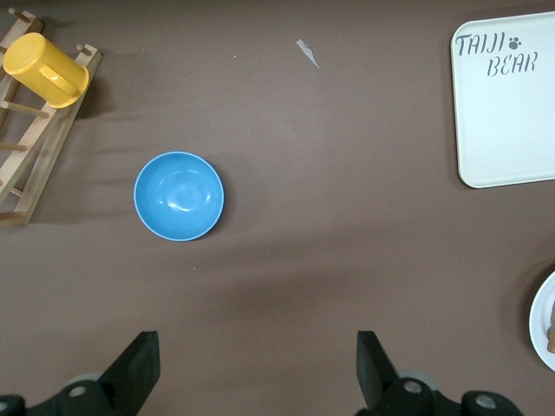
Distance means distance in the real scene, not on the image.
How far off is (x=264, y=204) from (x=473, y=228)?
0.356m

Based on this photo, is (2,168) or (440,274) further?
(440,274)

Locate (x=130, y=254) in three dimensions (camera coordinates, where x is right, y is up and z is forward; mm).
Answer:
(-250, -71, 559)

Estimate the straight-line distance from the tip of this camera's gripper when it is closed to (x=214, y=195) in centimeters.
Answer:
39.0

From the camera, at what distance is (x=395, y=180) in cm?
55.5

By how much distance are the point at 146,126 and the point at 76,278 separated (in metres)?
0.282

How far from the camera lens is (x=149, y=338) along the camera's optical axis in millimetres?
141

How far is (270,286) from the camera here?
1.865ft

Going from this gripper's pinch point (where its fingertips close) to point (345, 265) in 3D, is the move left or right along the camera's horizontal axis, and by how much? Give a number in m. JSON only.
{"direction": "right", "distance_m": 0.120}

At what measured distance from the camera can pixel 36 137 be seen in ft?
1.582

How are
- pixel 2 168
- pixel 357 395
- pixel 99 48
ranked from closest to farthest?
pixel 2 168, pixel 99 48, pixel 357 395

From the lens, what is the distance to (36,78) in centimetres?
42.8

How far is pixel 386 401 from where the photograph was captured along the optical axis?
0.320 ft

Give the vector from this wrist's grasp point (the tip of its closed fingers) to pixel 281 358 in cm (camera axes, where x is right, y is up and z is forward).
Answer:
(1.2, -19.3, 41.7)

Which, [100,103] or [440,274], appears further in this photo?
[440,274]

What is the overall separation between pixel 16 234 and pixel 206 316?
0.343 m

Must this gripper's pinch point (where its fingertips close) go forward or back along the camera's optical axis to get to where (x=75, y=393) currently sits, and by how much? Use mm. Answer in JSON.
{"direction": "back", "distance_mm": 63}

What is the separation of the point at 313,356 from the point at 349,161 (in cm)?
34.0

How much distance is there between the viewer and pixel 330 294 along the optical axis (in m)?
0.572

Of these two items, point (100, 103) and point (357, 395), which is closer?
point (100, 103)

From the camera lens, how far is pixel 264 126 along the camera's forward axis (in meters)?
0.542

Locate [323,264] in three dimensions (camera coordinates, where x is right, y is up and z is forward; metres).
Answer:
(0.072, -0.089, 0.567)

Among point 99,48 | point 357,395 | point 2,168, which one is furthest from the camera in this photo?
point 357,395

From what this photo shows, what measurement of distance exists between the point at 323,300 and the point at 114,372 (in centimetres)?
48.5

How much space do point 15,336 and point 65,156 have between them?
322 millimetres

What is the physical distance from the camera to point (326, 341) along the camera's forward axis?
0.580m

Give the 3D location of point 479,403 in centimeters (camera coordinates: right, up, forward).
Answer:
(5.6, -5.4, 9.4)
